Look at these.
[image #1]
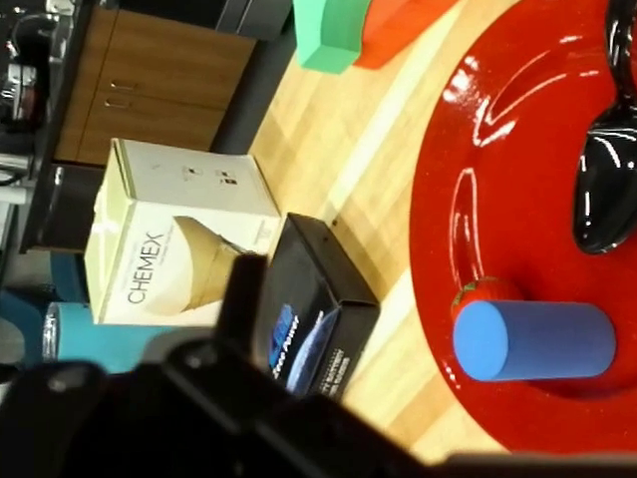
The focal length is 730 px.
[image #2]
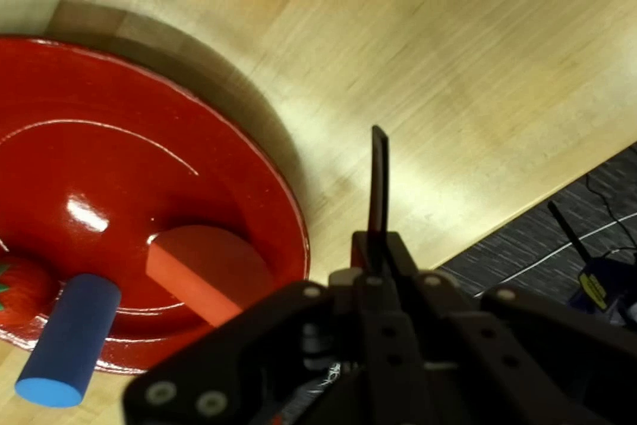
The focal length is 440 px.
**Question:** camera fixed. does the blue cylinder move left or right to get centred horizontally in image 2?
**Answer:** right

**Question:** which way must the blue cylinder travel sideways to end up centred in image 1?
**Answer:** left

